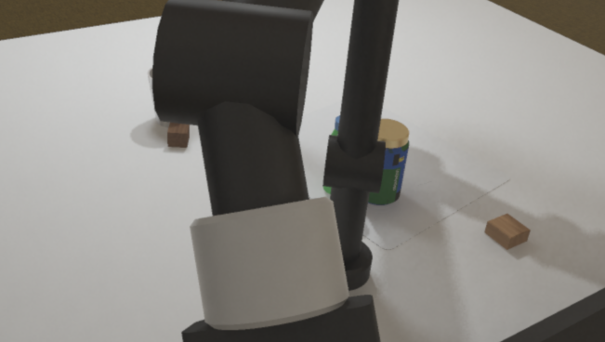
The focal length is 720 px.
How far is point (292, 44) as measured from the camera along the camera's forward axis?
0.323 m

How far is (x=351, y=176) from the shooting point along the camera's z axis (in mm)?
836

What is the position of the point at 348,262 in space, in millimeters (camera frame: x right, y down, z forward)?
(58, 116, 919)

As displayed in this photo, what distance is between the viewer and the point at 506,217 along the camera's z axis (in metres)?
1.052

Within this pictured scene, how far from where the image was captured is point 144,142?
1.184 meters

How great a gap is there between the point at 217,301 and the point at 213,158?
0.065m

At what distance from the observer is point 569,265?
1.007m

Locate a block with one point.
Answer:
(177, 135)

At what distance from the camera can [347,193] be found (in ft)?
2.820

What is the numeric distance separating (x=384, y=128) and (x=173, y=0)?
0.730 m

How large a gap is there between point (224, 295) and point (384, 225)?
29.23 inches

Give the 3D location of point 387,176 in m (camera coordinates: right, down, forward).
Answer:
(0.125, 0.007, 1.052)

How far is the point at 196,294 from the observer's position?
2.961ft

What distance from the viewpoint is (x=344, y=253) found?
0.909m

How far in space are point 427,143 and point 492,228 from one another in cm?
25.6
